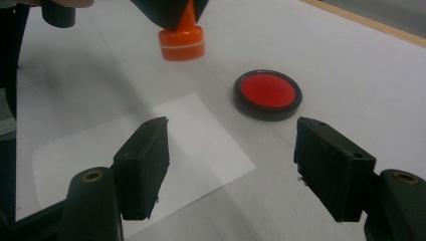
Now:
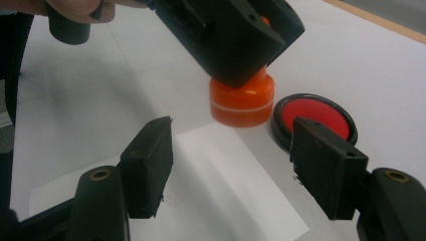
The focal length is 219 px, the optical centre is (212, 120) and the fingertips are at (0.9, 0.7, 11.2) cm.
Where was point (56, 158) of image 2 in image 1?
[53, 128]
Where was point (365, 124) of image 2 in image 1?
[313, 92]
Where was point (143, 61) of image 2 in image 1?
[125, 52]
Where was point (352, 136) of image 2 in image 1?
[297, 99]
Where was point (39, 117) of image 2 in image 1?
[37, 100]
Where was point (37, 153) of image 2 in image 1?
[37, 126]
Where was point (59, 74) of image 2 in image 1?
[53, 66]
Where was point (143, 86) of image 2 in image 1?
[126, 73]
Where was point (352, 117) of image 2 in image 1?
[299, 87]
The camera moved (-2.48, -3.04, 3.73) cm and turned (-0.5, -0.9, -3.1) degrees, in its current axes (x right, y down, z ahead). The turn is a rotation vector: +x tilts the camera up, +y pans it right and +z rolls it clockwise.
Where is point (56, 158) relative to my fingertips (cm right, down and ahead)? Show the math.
Match in image 1: (53, 128)
Lens distortion: small
Without the rotation = (53, 128) rotated by (0.5, 0.9, 3.1) degrees = (58, 118)
Parallax in y = 118 − 158 = -40 px
Pixels from centre = 118 − 120 = -2 px
Depth = (focal length × move down − pixels from centre × move ahead) / parallax = (219 × (-3.04) − (-2) × 3.73) / (-40) = (-665.76 − (-7.46)) / (-40) = -658.3 / (-40) = 16.5 cm
Right of the camera ≈ -11.9 cm
Down from the camera ≈ 2.9 cm
From the fingertips = (right, down, depth) − fingertips = (-11.9, 2.9, 16.5) − (0.9, 0.7, 11.2) = (-12.8, 2.2, 5.3) cm
Would the fingertips close on that exact spot? no
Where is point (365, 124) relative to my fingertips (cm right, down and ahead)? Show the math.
Match in image 1: (313, 92)
Lens distortion: small
Without the rotation = (313, 92) rotated by (0.5, 0.9, 3.1) degrees = (319, 95)
Parallax in x = 319 − 365 = -46 px
Pixels from centre = 319 − 212 = 107 px
Depth = (focal length × move right − pixels from centre × move ahead) / parallax = (219 × (-2.48) − 107 × 3.73) / (-46) = (-543.12 − 399.11) / (-46) = -942.23 / (-46) = 20.5 cm
Right of the camera = (x − centre x) × depth / focal length = (365 − 212) × 20.5 / 219 = 14.3 cm
Down from the camera = (y − centre y) × depth / focal length = (124 − 120) × 20.5 / 219 = 0.4 cm
From the fingertips = (right, down, depth) − fingertips = (14.3, 0.4, 20.5) − (0.9, 0.7, 11.2) = (13.4, -0.3, 9.3) cm
Would the fingertips close on that exact spot? no
